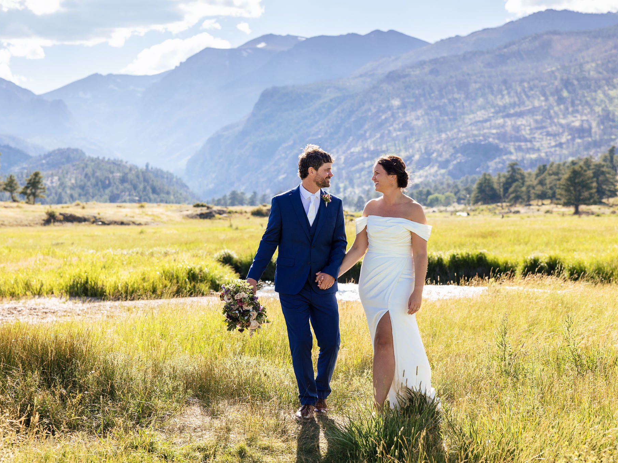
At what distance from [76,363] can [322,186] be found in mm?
3951

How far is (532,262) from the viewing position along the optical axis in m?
16.8

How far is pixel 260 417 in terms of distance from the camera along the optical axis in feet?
16.0

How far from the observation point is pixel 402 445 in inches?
145

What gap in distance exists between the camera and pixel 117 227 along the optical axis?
50.1 metres

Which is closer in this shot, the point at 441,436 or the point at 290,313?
the point at 441,436

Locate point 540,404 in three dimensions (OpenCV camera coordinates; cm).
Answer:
(232, 174, 438)

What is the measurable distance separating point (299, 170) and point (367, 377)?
123 inches

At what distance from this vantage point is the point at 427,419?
4.18 meters

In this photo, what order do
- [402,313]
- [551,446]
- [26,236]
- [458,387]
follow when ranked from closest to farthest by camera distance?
[551,446], [402,313], [458,387], [26,236]

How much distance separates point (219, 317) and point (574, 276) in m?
11.7

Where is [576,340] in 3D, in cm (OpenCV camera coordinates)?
(370, 151, 607)

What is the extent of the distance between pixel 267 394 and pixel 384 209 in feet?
9.21

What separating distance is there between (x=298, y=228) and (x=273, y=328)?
3.42m

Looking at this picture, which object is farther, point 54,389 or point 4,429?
point 54,389

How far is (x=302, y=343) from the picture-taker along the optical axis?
4801 millimetres

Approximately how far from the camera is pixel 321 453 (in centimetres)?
419

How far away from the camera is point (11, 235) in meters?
31.9

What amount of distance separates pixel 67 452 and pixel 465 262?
16.7 m

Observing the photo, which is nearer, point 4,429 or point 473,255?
point 4,429

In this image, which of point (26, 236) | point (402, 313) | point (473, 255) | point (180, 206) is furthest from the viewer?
point (180, 206)

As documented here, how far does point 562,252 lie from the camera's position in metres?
17.7

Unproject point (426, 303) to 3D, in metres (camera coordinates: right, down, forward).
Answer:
(2.65, 1.63, 9.80)
